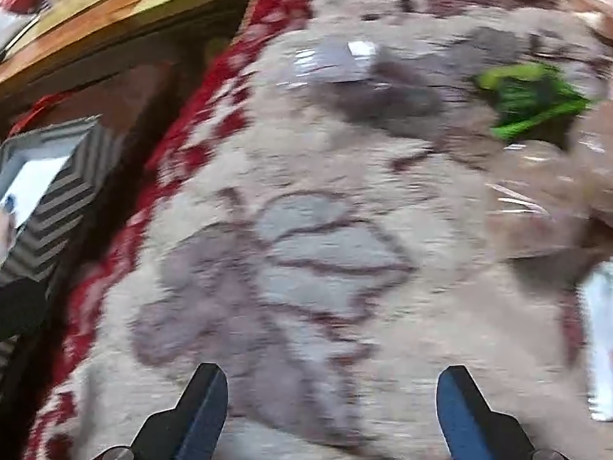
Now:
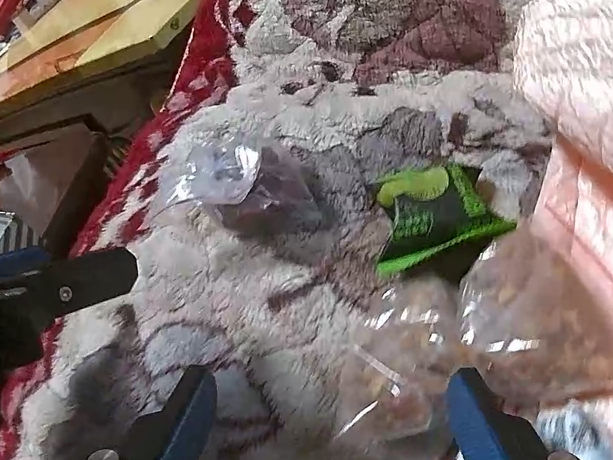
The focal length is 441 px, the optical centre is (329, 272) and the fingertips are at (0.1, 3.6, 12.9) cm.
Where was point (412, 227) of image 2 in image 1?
[519, 100]
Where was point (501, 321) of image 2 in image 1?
[612, 156]
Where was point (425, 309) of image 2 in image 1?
[544, 156]
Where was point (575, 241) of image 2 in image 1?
out of view
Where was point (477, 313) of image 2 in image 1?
[593, 150]
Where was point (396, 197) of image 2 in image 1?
[502, 79]
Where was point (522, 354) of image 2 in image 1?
out of view
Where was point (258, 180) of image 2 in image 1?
[373, 65]
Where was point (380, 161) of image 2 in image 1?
[469, 67]
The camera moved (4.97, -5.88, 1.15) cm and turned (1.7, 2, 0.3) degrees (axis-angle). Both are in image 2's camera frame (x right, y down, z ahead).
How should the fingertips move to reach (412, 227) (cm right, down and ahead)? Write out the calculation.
In image 1: (519, 100)
Lens distortion: too large to triangulate
Estimated depth ≈ 18.1 cm
Right of the camera = (x − centre x) × depth ÷ focal length = (412 − 329) × 18.1 ÷ 441 = 3.4 cm
Down from the camera = (y − centre y) × depth ÷ focal length = (227 − 272) × 18.1 ÷ 441 = -1.8 cm
Offset = (right, down, depth) − fingertips = (3.4, -1.8, 18.1) − (0.1, 3.6, 12.9) = (3.3, -5.4, 5.2) cm
Is that point where the fingertips would close? no
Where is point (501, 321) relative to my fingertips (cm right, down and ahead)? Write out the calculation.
In image 1: (612, 156)
Lens distortion: too large to triangulate
Estimated depth ≈ 14.0 cm
Right of the camera ≈ 5.8 cm
Down from the camera ≈ 1.6 cm
Offset = (right, down, depth) − fingertips = (5.8, 1.6, 14.0) − (0.1, 3.6, 12.9) = (5.7, -2.0, 1.1) cm
Is that point where the fingertips would close? no
